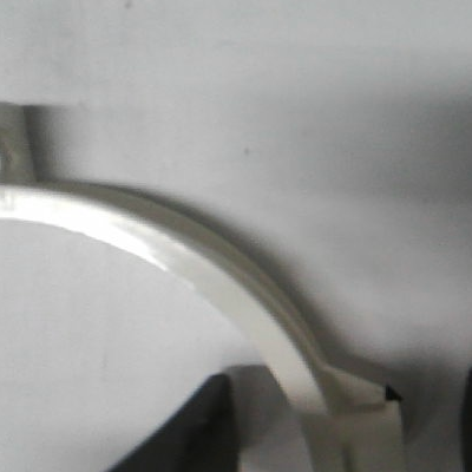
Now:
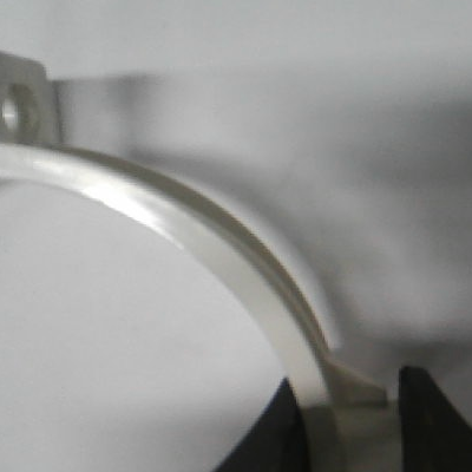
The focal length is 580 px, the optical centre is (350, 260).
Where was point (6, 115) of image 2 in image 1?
moved
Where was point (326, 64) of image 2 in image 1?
out of view
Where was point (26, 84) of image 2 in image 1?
moved
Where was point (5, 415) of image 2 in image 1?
out of view
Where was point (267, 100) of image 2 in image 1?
out of view
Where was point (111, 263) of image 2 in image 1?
out of view
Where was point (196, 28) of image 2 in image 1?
out of view
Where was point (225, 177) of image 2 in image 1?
out of view
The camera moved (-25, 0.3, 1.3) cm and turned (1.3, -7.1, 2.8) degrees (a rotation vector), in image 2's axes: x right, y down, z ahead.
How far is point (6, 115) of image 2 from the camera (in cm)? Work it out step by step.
In image 1: it moved, so can't triangulate
Depth ~ 11.4 cm
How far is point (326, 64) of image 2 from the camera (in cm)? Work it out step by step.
In image 1: out of view, so can't triangulate
Depth ~ 12.4 cm
